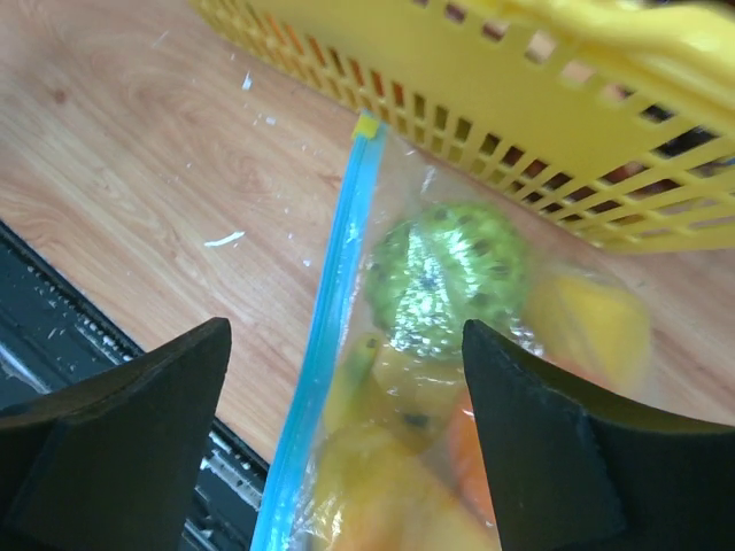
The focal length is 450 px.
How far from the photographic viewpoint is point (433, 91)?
231 mm

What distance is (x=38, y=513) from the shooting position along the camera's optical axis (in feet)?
0.21

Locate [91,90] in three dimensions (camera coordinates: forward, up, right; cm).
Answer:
(39.6, 16.4, -24.4)

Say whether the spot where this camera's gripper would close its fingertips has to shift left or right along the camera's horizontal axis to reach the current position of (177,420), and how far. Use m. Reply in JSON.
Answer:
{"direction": "left", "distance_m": 0.039}

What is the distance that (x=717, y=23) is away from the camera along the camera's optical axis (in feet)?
0.34

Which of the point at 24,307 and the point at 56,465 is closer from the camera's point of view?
the point at 56,465

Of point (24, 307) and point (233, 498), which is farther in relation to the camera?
point (24, 307)

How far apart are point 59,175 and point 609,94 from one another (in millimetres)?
425

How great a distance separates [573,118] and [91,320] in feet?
1.25

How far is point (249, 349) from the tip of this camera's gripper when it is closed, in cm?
22.3

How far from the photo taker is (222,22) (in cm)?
33.1

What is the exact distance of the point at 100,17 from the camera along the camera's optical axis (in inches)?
15.93

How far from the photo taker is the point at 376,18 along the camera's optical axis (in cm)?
19.4

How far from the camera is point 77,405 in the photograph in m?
0.08

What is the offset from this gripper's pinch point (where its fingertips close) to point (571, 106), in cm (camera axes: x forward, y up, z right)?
(2.2, 8.4, 8.7)

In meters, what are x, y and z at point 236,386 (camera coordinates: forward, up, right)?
(0.349, -0.089, -0.100)

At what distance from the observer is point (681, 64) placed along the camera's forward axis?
110 mm

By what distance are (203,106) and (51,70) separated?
154 mm

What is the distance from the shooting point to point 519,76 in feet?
0.56

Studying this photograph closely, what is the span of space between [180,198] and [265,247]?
87 millimetres

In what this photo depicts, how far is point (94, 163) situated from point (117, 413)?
379 millimetres

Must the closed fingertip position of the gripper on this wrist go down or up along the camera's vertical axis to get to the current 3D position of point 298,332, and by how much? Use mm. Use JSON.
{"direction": "down", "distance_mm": 27}

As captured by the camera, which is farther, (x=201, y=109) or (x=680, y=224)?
(x=201, y=109)

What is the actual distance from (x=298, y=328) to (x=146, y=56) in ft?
0.92

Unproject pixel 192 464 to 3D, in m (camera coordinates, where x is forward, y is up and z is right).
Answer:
(0.118, -0.051, -0.046)

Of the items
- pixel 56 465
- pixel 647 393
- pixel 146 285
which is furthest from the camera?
pixel 146 285

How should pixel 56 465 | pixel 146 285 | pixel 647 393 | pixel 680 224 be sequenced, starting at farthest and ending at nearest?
pixel 146 285 → pixel 647 393 → pixel 680 224 → pixel 56 465
